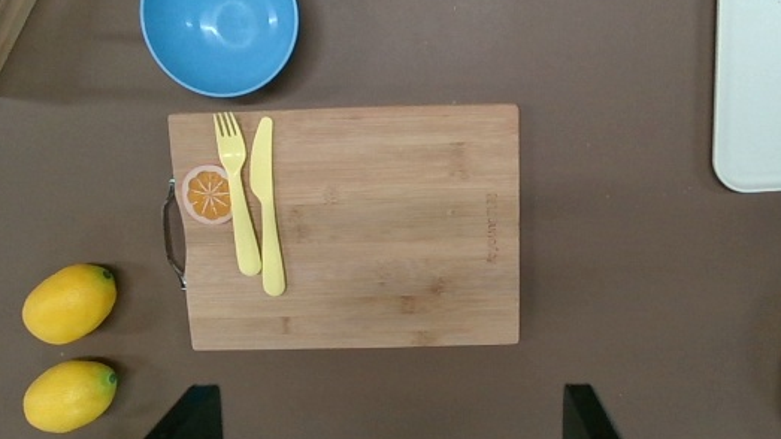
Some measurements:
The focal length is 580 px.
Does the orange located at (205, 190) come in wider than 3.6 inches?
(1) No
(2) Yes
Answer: 1
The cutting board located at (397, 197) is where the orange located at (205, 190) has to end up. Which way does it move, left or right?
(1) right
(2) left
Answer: 1
